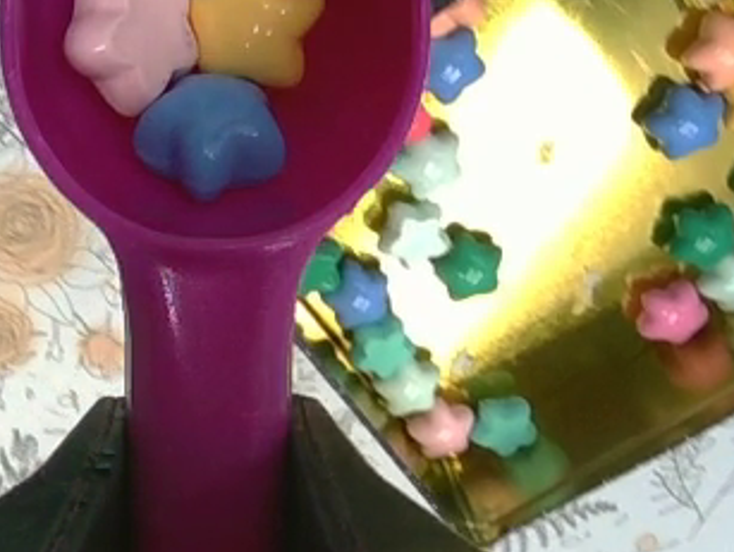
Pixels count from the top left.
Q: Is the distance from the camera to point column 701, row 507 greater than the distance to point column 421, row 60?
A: Yes
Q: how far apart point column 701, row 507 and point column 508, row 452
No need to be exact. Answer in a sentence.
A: The distance of point column 701, row 507 from point column 508, row 452 is about 109mm.
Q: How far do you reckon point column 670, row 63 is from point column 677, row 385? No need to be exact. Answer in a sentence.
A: Point column 670, row 63 and point column 677, row 385 are 109mm apart.
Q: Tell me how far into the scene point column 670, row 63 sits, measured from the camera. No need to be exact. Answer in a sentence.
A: The picture puts point column 670, row 63 at a depth of 316mm.
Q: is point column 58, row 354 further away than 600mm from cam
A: No
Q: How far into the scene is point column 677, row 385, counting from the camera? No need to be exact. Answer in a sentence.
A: The camera is separated from point column 677, row 385 by 343mm.
